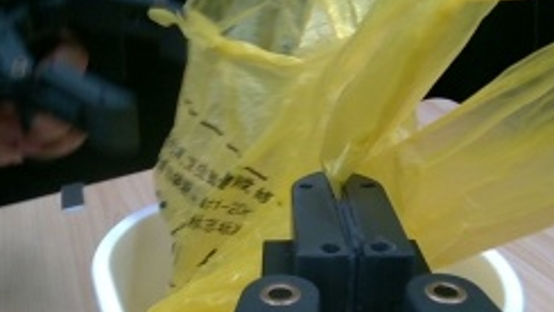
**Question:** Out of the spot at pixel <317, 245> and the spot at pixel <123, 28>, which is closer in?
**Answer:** The spot at pixel <317, 245> is closest.

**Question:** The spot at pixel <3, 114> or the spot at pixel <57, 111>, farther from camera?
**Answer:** Looks like the spot at pixel <3, 114>.

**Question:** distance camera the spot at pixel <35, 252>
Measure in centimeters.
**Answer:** Somewhere near 43.0 cm.

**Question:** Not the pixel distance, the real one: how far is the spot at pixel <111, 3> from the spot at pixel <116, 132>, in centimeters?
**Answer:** About 8.4 cm.

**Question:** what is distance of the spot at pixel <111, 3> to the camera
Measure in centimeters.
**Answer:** That's 23.6 cm.

